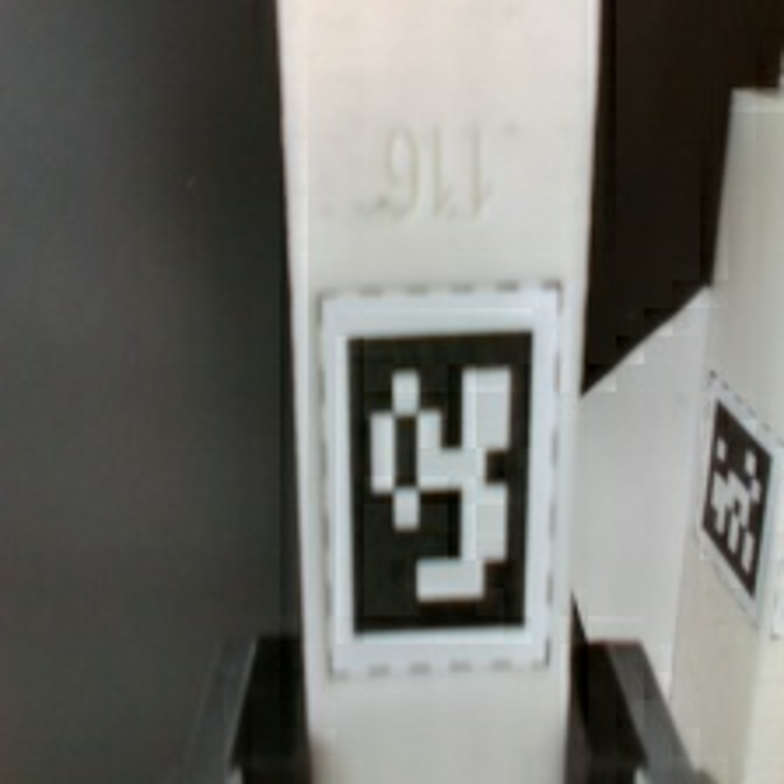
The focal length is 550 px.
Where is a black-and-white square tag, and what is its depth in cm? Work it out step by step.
Position in the image: (439, 407)
Opposite edges: (326, 482), (553, 476)
Apparent size = √((553 − 326)² + (482 − 476)²) = 227 px
Physical size ≈ 2.7 cm
Depth = focal length × physical size / apparent size = 550 × 2.7 / 227 = 6.5 cm
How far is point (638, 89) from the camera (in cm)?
12.8
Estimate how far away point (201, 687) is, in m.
0.15
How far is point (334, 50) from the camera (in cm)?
5.8
